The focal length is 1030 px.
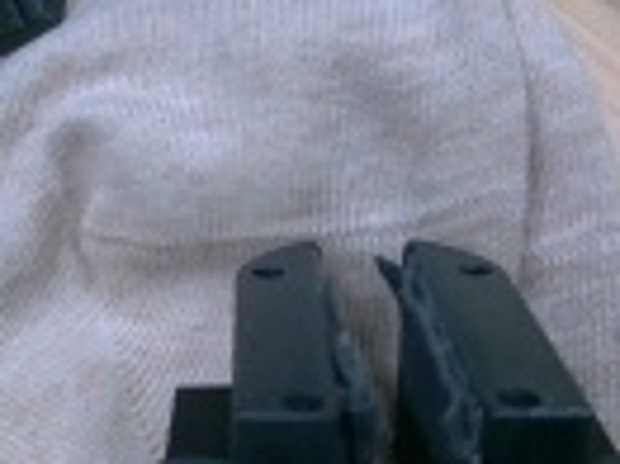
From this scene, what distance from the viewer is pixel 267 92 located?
0.334ft

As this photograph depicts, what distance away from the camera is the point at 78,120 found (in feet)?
0.334

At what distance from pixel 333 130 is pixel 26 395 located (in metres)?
0.039

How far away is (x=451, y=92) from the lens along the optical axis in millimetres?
101

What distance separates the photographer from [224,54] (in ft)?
0.339

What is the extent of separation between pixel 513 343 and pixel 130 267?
4.0 cm

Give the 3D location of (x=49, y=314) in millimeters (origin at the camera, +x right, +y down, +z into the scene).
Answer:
(-26, 8, 100)

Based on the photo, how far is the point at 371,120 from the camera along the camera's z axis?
0.101m

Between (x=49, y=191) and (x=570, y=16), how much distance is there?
0.295 feet

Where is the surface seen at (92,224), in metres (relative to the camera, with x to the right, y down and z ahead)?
(-0.021, -0.001, 0.101)

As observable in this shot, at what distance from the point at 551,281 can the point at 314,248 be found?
0.023 m

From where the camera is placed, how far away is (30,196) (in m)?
0.101

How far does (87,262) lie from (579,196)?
0.049 meters

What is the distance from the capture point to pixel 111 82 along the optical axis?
0.104m

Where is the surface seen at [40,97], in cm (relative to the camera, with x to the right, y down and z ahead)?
(-2.8, -1.4, 10.5)

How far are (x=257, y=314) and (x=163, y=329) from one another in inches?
0.74

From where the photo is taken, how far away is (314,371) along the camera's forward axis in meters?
0.074

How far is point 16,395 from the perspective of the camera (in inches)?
3.85
